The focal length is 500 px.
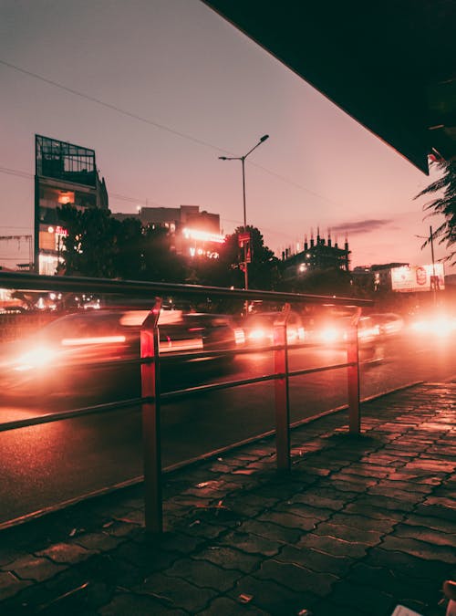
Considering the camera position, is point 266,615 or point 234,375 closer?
point 266,615

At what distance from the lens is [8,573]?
240cm

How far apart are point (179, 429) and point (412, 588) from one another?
4.34 metres

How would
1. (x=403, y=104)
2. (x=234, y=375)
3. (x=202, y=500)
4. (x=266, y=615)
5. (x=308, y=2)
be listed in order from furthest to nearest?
(x=234, y=375) → (x=403, y=104) → (x=202, y=500) → (x=308, y=2) → (x=266, y=615)

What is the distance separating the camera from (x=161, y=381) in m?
8.97

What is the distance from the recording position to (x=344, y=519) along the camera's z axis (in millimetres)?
2928

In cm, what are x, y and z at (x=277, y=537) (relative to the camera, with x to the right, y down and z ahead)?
(27, 124, 272)

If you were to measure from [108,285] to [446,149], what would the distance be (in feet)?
13.0

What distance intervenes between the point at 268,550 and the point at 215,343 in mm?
7801

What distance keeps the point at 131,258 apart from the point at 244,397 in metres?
45.6

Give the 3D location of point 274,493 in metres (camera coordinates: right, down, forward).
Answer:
(0.32, 1.26, 3.41)

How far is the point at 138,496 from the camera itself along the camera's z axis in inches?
134

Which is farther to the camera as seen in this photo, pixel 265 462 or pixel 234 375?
pixel 234 375

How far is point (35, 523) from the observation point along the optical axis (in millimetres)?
2965

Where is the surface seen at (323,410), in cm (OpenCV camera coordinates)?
(142, 152, 746)

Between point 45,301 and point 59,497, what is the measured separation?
209cm

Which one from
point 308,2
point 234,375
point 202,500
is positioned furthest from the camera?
point 234,375

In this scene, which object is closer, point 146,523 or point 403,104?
point 146,523

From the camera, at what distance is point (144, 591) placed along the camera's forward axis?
7.15 ft

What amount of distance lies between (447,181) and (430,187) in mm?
332

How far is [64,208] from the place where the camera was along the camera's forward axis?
47656mm

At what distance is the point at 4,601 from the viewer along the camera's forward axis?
2.12 metres

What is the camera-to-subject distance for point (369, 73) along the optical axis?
137 inches
